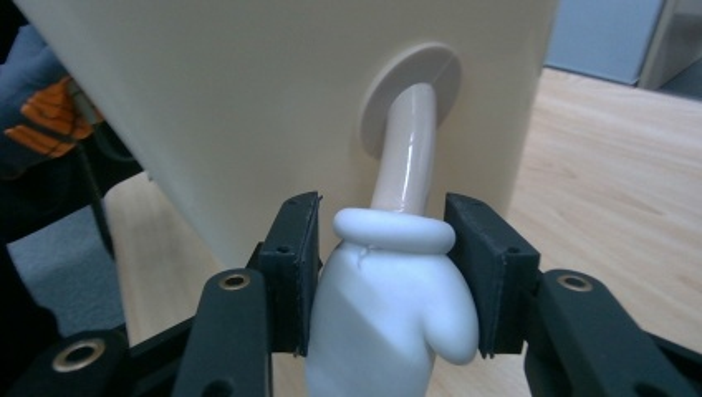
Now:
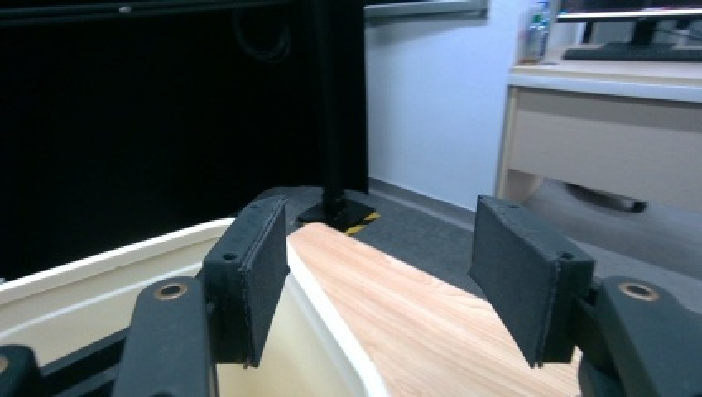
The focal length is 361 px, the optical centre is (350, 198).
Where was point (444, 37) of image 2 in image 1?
out of view
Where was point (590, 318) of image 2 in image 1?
on the gripper
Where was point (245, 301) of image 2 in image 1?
on the gripper
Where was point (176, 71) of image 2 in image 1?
out of view
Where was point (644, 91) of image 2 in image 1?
out of view
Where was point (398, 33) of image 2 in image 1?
out of view
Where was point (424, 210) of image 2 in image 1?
hidden
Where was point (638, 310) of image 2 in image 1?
on the gripper
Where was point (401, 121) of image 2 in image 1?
out of view
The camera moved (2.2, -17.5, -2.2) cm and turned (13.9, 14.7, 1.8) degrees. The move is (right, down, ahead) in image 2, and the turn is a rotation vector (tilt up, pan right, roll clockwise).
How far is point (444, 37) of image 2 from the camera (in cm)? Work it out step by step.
Match in image 1: out of view, so can't triangulate
Estimated depth ≈ 142.1 cm
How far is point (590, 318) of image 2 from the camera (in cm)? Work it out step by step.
Match in image 1: it moves with the camera, so can't triangulate
Estimated depth ≈ 6.5 cm
